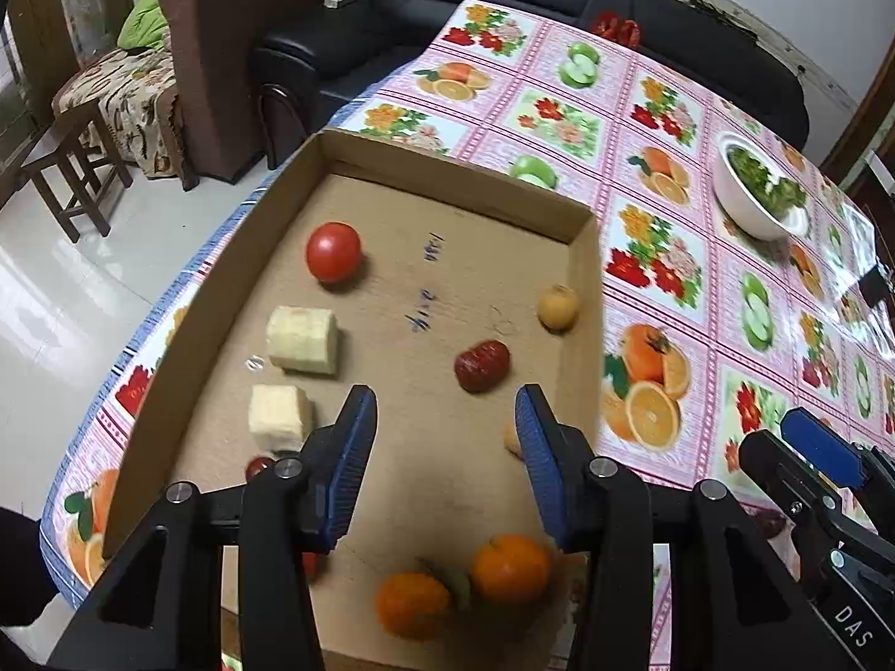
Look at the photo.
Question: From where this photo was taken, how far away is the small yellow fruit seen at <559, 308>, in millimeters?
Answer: roughly 221 millimeters

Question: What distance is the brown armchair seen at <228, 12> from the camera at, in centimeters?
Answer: roughly 78.0 centimeters

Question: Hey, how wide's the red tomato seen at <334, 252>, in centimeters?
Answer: roughly 3.3 centimeters

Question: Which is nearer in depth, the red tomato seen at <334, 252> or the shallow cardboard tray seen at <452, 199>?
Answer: the red tomato

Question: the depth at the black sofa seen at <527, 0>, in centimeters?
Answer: roughly 105.3 centimeters

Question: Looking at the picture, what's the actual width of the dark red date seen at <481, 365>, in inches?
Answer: roughly 1.3 inches

